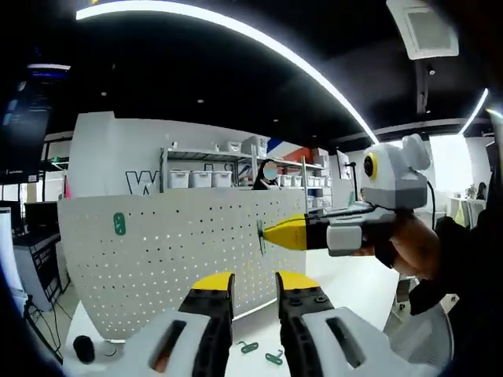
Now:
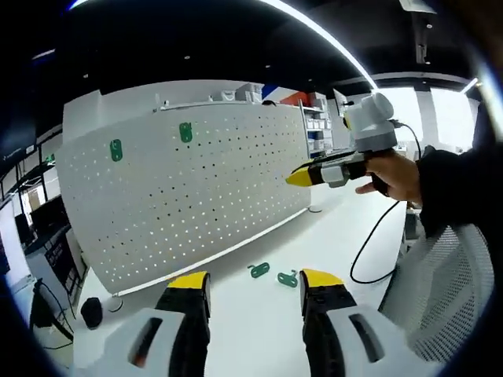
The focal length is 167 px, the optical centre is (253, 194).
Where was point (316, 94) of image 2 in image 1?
[319, 150]
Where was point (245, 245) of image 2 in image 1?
[237, 320]
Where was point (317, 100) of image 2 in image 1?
[320, 156]
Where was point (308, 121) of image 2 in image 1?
[309, 178]
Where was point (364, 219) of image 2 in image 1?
[354, 299]
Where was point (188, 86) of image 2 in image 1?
[197, 130]
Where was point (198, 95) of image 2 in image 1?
[206, 142]
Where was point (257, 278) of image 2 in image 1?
[246, 353]
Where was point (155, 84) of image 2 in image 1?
[166, 121]
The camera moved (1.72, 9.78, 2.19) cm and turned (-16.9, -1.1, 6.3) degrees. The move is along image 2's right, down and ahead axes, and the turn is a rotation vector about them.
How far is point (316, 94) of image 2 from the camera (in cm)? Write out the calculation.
Match in image 1: (319, 150)
Lens distortion: too large to triangulate
Estimated depth ~ 418.8 cm
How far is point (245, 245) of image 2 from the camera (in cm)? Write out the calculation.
Match in image 1: (237, 320)
Lens distortion: too large to triangulate
Estimated depth ~ 44.3 cm
